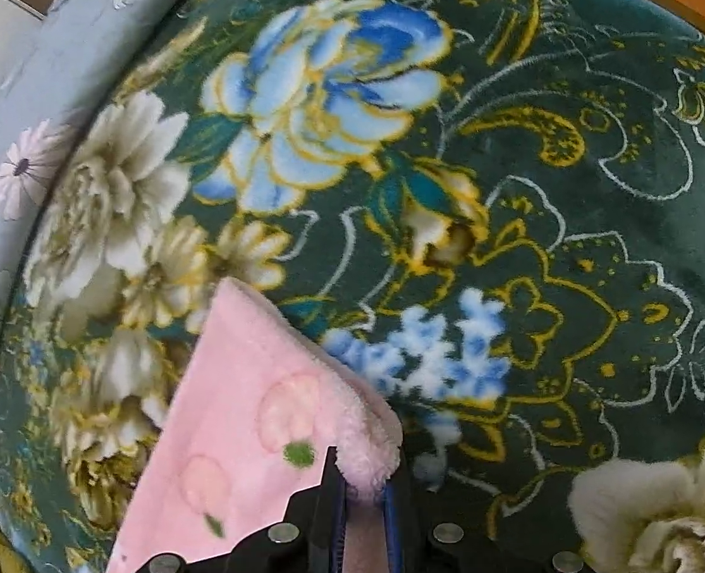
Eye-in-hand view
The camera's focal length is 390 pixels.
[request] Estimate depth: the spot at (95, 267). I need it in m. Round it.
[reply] 0.28
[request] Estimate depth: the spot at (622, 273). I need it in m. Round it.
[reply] 0.15
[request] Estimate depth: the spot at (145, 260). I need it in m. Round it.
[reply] 0.26
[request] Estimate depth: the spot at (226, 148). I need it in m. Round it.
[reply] 0.25
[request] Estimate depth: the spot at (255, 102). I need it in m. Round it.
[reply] 0.25
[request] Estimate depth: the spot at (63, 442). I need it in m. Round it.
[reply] 0.27
